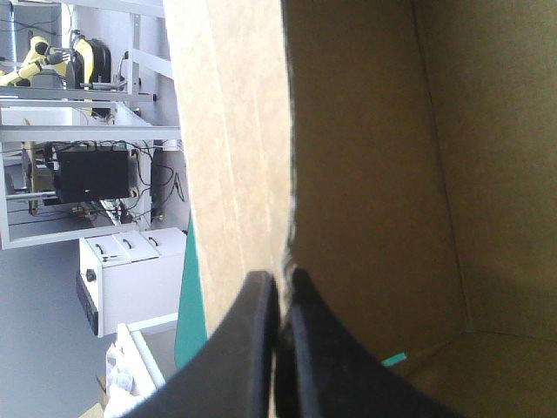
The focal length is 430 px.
Which one is deeper in the image, the surface at (59, 258) or the surface at (117, 389)? Reply in plain English. -> Of the surface at (117, 389) and the surface at (59, 258), the one sitting further away is the surface at (59, 258).
Which one is deeper in the image, the surface at (261, 380) or the surface at (119, 315)? Reply in plain English. -> Of the surface at (119, 315) and the surface at (261, 380), the one sitting further away is the surface at (119, 315).
Which one is deeper in the image, the surface at (96, 260) or the surface at (247, 326)? Reply in plain English. -> Of the surface at (247, 326) and the surface at (96, 260), the one sitting further away is the surface at (96, 260).
I want to know how far the surface at (87, 159) is from the camera. [feet] Reply in plain English. -> The estimated depth of the surface at (87, 159) from the camera is 13.6ft.
The surface at (87, 159) to the surface at (117, 389), how far, in feet? Reply in plain English. -> The distance of the surface at (87, 159) from the surface at (117, 389) is about 8.3ft.
